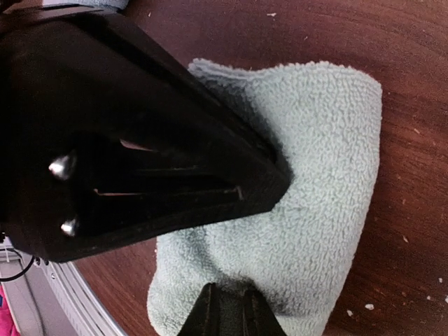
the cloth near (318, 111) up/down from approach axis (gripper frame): 7.4 centimetres up
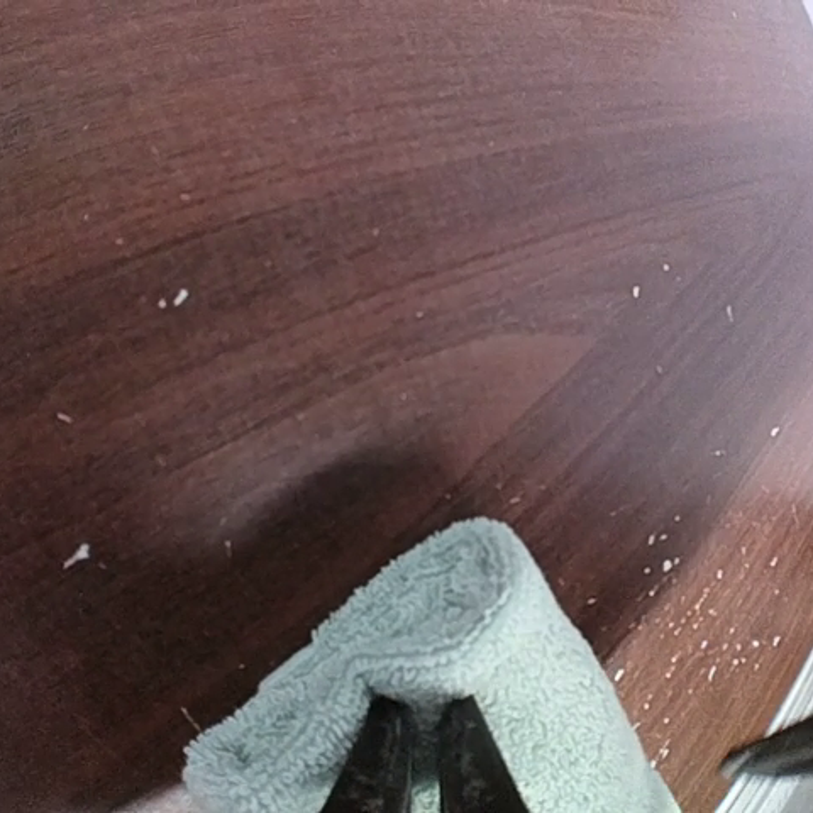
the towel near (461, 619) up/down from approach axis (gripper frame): 2.0 centimetres up
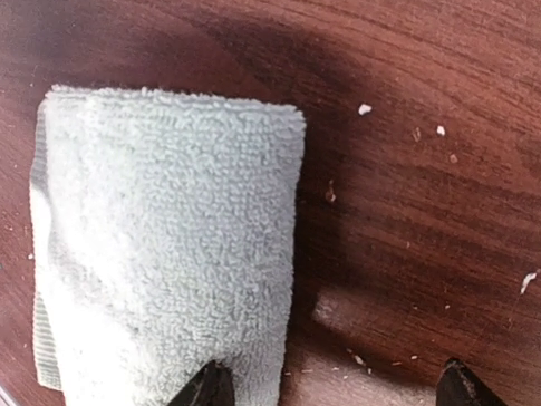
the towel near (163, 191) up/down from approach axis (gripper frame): 5.5 centimetres up
